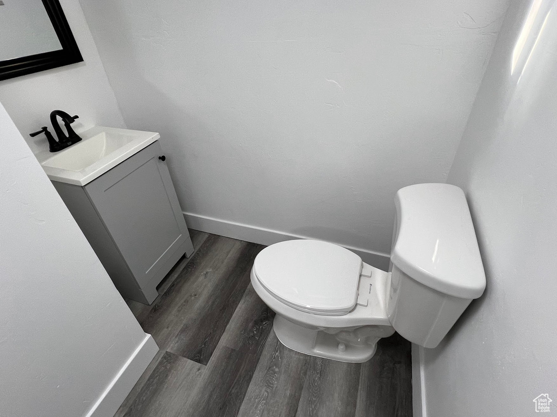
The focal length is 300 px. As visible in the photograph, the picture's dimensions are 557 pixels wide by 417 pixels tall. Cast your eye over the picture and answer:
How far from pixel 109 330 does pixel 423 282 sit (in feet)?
3.46

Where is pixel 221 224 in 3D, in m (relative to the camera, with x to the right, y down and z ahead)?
(-0.36, 0.10, 1.94)

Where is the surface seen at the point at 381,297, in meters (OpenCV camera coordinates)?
(0.37, 0.32, 1.10)

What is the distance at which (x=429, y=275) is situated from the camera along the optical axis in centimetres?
72

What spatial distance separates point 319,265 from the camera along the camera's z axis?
1160mm

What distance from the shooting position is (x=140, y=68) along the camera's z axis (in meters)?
1.48

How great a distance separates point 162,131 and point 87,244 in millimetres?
898

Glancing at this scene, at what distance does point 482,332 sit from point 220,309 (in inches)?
46.0

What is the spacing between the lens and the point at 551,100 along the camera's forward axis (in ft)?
1.89

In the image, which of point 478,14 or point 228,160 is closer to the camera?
point 478,14

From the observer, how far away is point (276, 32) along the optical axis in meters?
1.15

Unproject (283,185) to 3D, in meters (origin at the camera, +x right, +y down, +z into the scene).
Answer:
(0.02, -0.12, 1.58)

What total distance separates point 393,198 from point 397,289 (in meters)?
0.60

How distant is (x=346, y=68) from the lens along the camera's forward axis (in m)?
1.14

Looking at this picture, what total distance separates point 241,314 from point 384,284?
2.42 feet

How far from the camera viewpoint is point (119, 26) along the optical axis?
1391mm

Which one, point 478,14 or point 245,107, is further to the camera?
point 245,107

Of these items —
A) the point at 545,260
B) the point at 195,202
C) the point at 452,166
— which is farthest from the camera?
the point at 195,202

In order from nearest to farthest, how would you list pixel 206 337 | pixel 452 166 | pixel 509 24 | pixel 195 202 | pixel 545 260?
pixel 545 260, pixel 509 24, pixel 452 166, pixel 206 337, pixel 195 202

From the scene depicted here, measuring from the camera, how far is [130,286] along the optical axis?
1.51 m

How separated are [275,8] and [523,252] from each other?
3.57 feet

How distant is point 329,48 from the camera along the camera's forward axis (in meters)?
1.12

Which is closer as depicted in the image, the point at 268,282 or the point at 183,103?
the point at 268,282
